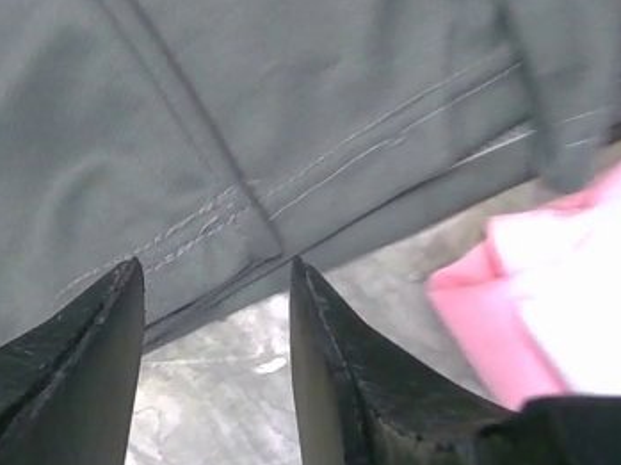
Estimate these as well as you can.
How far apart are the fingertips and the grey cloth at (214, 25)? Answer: Around 8.0cm, I'd say.
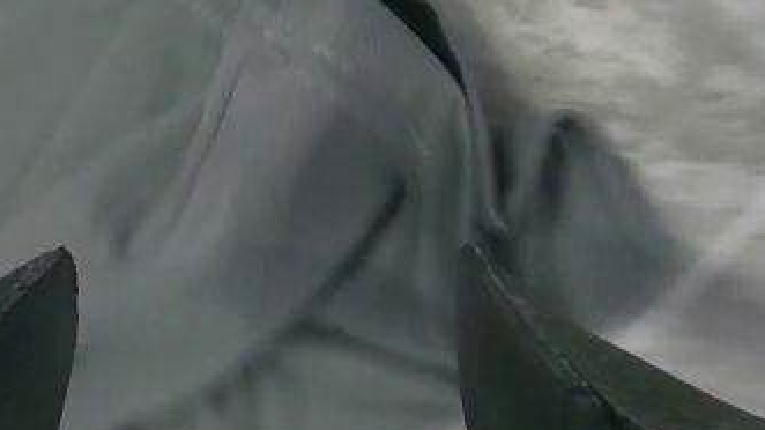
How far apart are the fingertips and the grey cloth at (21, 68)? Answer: Around 12.6cm, I'd say.
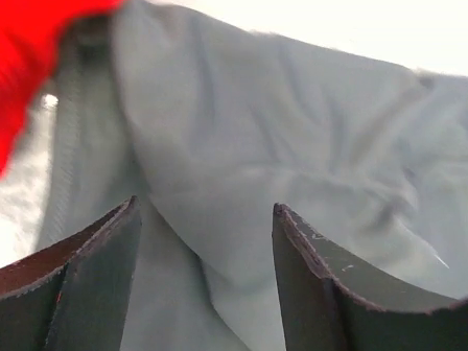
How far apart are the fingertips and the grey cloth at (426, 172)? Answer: Around 21.0cm, I'd say.
